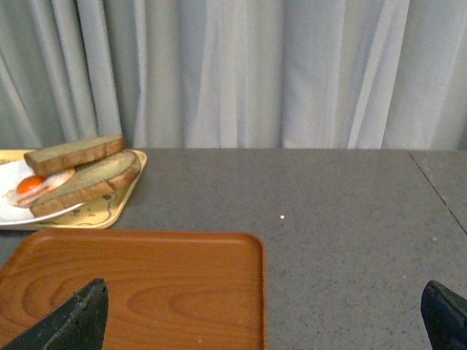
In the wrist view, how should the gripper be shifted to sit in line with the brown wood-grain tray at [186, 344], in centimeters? left by 5.4 cm, down by 22.6 cm
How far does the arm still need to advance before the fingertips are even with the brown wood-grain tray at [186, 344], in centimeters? 17.1 cm
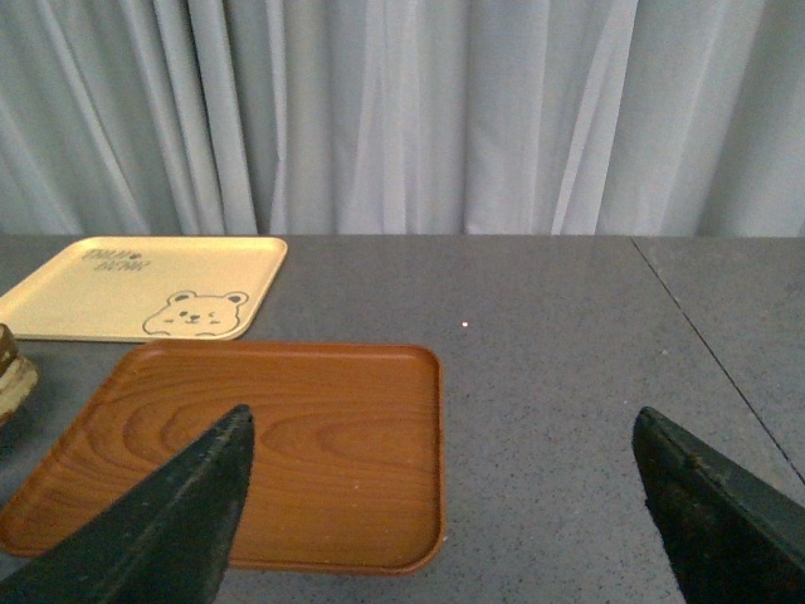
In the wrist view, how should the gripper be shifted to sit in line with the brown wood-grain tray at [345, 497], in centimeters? left by 5.0 cm, down by 22.9 cm
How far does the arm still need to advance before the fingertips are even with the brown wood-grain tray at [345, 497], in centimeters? 16.7 cm
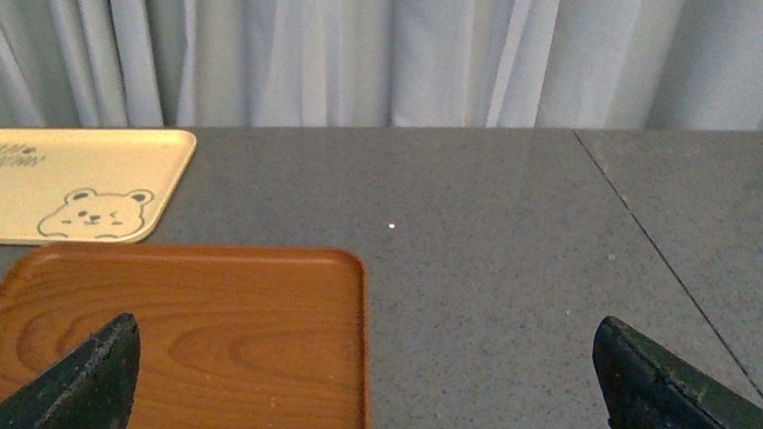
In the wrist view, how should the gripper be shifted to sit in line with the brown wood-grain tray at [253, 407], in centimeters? left by 5.4 cm, down by 22.7 cm
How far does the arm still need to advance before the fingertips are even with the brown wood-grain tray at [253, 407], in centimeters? 17.3 cm
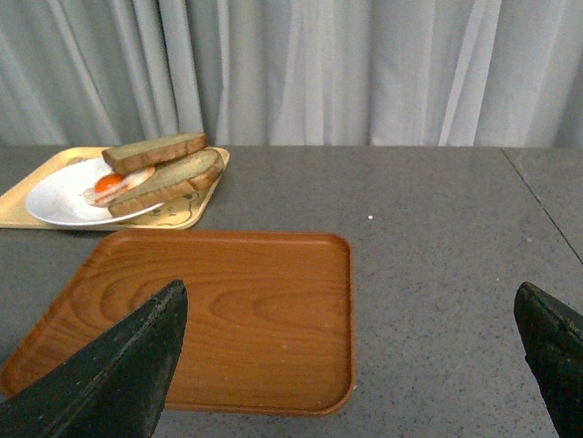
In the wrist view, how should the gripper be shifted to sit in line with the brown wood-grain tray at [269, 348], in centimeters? left by 5.4 cm, down by 22.8 cm
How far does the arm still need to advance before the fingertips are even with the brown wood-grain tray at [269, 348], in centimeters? 17.2 cm
